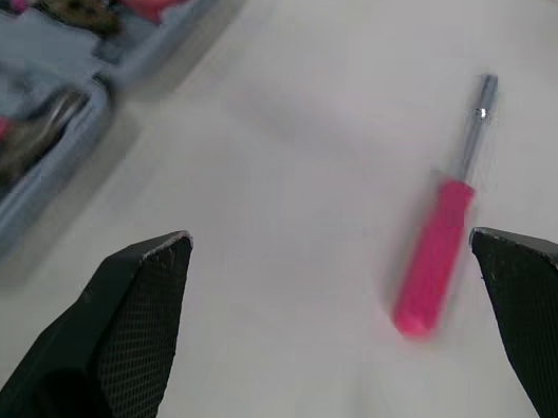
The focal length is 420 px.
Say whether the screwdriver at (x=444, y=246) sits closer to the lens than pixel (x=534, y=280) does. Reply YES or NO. NO
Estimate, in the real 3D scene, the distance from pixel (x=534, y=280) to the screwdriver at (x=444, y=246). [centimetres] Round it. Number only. 13
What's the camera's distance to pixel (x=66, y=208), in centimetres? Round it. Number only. 21
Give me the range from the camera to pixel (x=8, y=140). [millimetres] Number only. 211
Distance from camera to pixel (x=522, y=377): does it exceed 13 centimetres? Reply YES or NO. NO
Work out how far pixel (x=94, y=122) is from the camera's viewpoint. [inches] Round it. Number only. 9
